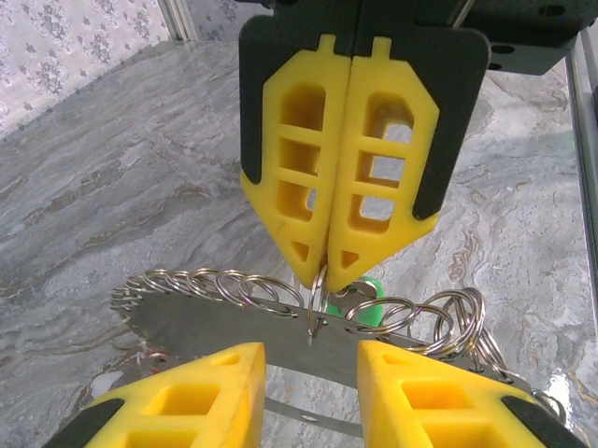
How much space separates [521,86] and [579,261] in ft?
0.875

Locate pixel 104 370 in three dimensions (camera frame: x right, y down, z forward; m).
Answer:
(-0.140, 0.102, 0.255)

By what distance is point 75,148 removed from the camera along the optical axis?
480 mm

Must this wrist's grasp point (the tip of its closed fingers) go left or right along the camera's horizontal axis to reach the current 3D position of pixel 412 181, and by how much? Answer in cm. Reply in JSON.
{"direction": "right", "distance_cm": 2.3}

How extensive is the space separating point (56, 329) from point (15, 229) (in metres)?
0.163

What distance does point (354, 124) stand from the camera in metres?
0.081

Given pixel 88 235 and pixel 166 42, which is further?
pixel 166 42

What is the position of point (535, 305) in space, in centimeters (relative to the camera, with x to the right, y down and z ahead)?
(15.6, 5.5, 24.4)

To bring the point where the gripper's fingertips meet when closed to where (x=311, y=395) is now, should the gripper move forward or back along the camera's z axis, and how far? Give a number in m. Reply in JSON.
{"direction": "forward", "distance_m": 0.132}

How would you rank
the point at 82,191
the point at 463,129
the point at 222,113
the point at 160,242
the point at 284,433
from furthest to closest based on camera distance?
1. the point at 222,113
2. the point at 82,191
3. the point at 160,242
4. the point at 284,433
5. the point at 463,129

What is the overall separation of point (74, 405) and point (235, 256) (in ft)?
0.495

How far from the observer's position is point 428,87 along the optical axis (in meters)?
0.074

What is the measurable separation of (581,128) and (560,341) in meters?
0.252

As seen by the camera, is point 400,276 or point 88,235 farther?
point 88,235

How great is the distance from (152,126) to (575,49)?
57.6cm

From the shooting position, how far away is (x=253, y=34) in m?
0.080

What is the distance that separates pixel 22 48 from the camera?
547 mm

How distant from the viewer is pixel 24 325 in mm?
291

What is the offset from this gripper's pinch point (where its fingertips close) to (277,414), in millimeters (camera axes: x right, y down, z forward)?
(-17, 80, 127)

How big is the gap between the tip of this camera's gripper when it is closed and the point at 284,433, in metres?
0.147

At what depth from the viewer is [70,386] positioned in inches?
9.84

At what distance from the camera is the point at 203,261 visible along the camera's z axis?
31.3cm

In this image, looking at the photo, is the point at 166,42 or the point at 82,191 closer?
the point at 82,191

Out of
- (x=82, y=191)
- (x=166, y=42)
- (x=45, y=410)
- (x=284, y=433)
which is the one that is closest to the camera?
(x=284, y=433)

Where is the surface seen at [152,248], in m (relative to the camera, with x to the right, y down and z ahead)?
(-0.136, 0.022, 0.331)

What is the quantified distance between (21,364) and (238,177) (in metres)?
0.239

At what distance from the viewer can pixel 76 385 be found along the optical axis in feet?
0.820
